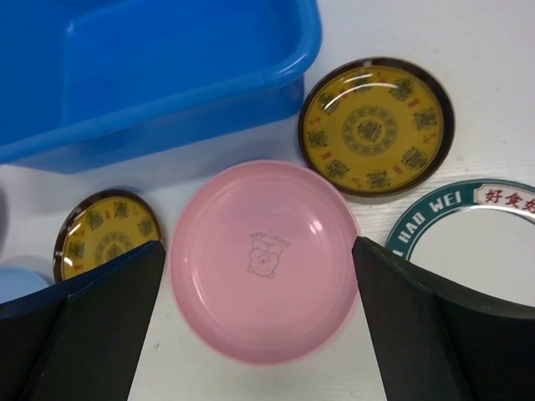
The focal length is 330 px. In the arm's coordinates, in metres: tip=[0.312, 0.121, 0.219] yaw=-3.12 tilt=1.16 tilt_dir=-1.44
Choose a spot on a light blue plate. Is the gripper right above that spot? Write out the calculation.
Light blue plate: at (19, 281)
Spot straight below the gripper: (317, 272)
Offset right in the image ≈ -0.374 m
Offset up in the image ≈ -0.002 m
Image right, in the arm's axes = (cos(yaw), sin(yaw)) = (cos(-3.12), sin(-3.12)) = (-1.000, -0.022)
Image up, in the arm's axes = (-sin(yaw), cos(yaw)) = (0.022, -1.000)
Move = offset right × image right + offset up × image up = -0.374 × (-1.000, -0.022) + (-0.002) × (0.022, -1.000) = (0.374, 0.010) m
New position = tip + move = (0.312, 0.121) + (0.374, 0.010) = (0.686, 0.131) m
Distance to move = √(0.374² + 0.010²) = 0.374 m
Lined up (within 0.02 m)? 0.374 ≥ 0.02, so no
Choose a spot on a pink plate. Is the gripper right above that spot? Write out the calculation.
Pink plate: at (264, 281)
Spot straight below the gripper: (317, 272)
Offset right in the image ≈ -0.055 m
Offset up in the image ≈ -0.008 m
Image right, in the arm's axes = (cos(yaw), sin(yaw)) = (cos(-3.12), sin(-3.12)) = (-1.000, -0.022)
Image up, in the arm's axes = (-sin(yaw), cos(yaw)) = (0.022, -1.000)
Move = offset right × image right + offset up × image up = -0.055 × (-1.000, -0.022) + (-0.008) × (0.022, -1.000) = (0.055, 0.009) m
New position = tip + move = (0.312, 0.121) + (0.055, 0.009) = (0.367, 0.130) m
Distance to move = √(0.055² + 0.009²) = 0.056 m
Lined up (within 0.02 m)? 0.056 ≥ 0.02, so no
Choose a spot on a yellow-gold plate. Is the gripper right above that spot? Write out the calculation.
Yellow-gold plate: at (112, 221)
Spot straight below the gripper: (317, 272)
Offset right in the image ≈ -0.246 m
Offset up in the image ≈ 0.067 m
Image right, in the arm's axes = (cos(yaw), sin(yaw)) = (cos(-3.12), sin(-3.12)) = (-1.000, -0.022)
Image up, in the arm's axes = (-sin(yaw), cos(yaw)) = (0.022, -1.000)
Move = offset right × image right + offset up × image up = -0.246 × (-1.000, -0.022) + 0.067 × (0.022, -1.000) = (0.247, -0.062) m
New position = tip + move = (0.312, 0.121) + (0.247, -0.062) = (0.559, 0.059) m
Distance to move = √(0.247² + (-0.062)²) = 0.255 m
Lined up (within 0.02 m)? 0.255 ≥ 0.02, so no
